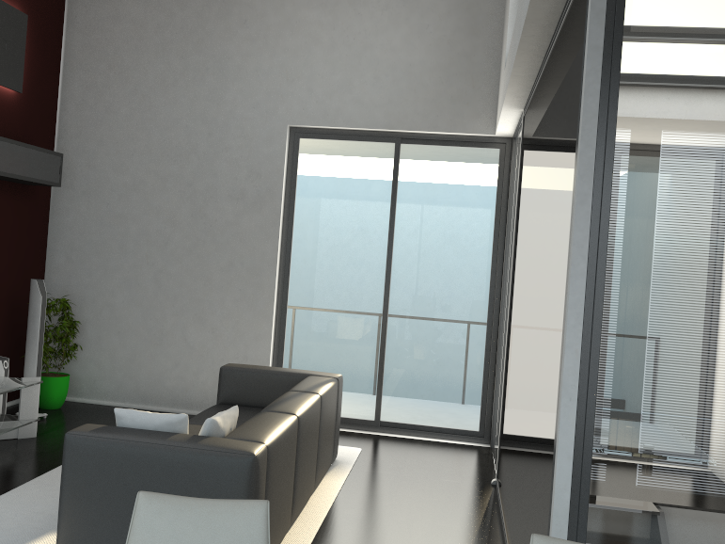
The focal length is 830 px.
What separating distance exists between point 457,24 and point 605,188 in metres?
4.94

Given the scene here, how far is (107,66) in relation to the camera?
7.70 meters

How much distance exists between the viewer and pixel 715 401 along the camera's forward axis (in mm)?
2734

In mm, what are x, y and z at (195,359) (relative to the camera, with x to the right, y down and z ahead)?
(-1542, 800, 7629)

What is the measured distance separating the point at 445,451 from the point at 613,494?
4308 mm

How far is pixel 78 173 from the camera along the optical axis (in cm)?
774

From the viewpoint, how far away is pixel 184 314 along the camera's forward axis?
764 cm

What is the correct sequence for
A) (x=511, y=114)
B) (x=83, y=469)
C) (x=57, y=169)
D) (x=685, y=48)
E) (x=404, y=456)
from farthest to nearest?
(x=57, y=169) → (x=404, y=456) → (x=511, y=114) → (x=83, y=469) → (x=685, y=48)

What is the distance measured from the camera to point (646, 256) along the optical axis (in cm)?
275

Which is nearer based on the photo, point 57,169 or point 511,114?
point 511,114

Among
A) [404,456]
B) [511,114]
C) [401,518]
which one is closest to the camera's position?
[401,518]

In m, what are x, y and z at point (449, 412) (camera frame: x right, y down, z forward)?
(0.76, 1.25, 7.49)

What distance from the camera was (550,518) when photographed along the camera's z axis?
9.34 feet

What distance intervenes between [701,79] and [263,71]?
5336mm

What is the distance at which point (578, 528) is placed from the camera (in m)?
2.78

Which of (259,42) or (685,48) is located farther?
(259,42)

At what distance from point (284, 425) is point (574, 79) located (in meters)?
2.26

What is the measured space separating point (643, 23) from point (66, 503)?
309 centimetres

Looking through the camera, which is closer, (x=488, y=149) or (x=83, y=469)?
(x=83, y=469)

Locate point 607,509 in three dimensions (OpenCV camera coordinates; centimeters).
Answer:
(80, 77, 278)

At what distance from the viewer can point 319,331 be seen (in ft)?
24.9

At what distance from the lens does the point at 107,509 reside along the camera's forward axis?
372 centimetres

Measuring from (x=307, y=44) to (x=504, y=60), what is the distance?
6.56 ft
